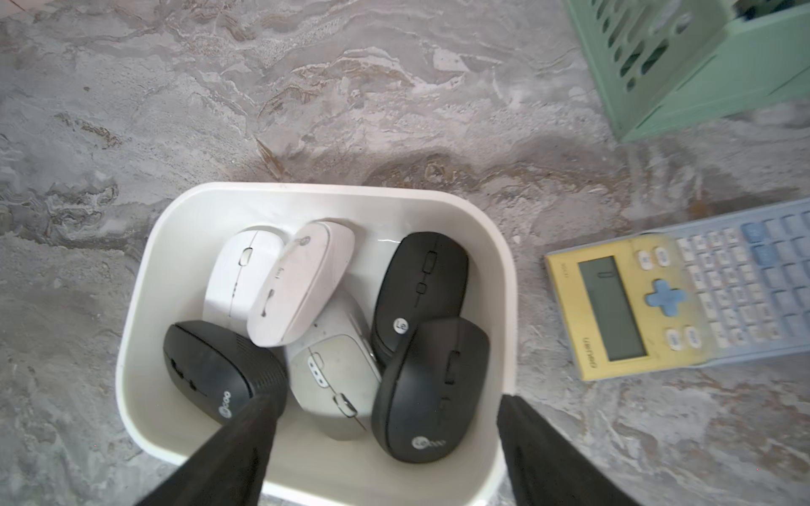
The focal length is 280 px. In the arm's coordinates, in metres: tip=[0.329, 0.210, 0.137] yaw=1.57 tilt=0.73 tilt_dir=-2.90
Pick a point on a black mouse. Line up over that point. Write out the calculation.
Black mouse: at (425, 401)
Where the gripper would land: (415, 376)
Error right in the image ≈ 0.005 m
Error up in the image ≈ -0.014 m
Image right, in the arm's axes = (cos(yaw), sin(yaw)) = (cos(1.57), sin(1.57)) = (0.001, 1.000)
Image up, in the arm's axes = (-sin(yaw), cos(yaw)) = (-1.000, 0.001)
Move = error right × image right + error up × image up = 0.005 × (0.001, 1.000) + (-0.014) × (-1.000, 0.001) = (0.014, 0.005) m
New position = tip + move = (0.329, 0.210) + (0.014, 0.005) = (0.343, 0.215) m
Length of the move = √(0.014² + 0.005²) = 0.015 m
Already lined up (within 0.02 m)? 0.015 < 0.02, so yes
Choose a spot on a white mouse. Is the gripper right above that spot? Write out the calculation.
White mouse: at (310, 266)
Where the gripper would land: (415, 376)
Error right in the image ≈ -0.069 m
Error up in the image ≈ 0.061 m
Image right, in the arm's axes = (cos(yaw), sin(yaw)) = (cos(1.57), sin(1.57)) = (0.001, 1.000)
Image up, in the arm's axes = (-sin(yaw), cos(yaw)) = (-1.000, 0.001)
Move = error right × image right + error up × image up = -0.069 × (0.001, 1.000) + 0.061 × (-1.000, 0.001) = (-0.061, -0.069) m
New position = tip + move = (0.329, 0.210) + (-0.061, -0.069) = (0.268, 0.141) m
Length of the move = √((-0.061)² + (-0.069)²) = 0.092 m
Lined up (within 0.02 m)? 0.092 ≥ 0.02, so no
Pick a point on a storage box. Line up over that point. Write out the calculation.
Storage box: at (319, 469)
Where the gripper would land: (415, 376)
Error right in the image ≈ -0.060 m
Error up in the image ≈ -0.054 m
Image right, in the arm's axes = (cos(yaw), sin(yaw)) = (cos(1.57), sin(1.57)) = (0.001, 1.000)
Image up, in the arm's axes = (-sin(yaw), cos(yaw)) = (-1.000, 0.001)
Move = error right × image right + error up × image up = -0.060 × (0.001, 1.000) + (-0.054) × (-1.000, 0.001) = (0.054, -0.060) m
New position = tip + move = (0.329, 0.210) + (0.054, -0.060) = (0.383, 0.150) m
Length of the move = √(0.054² + (-0.060)²) = 0.081 m
Already lined up (within 0.02 m)? 0.081 ≥ 0.02, so no
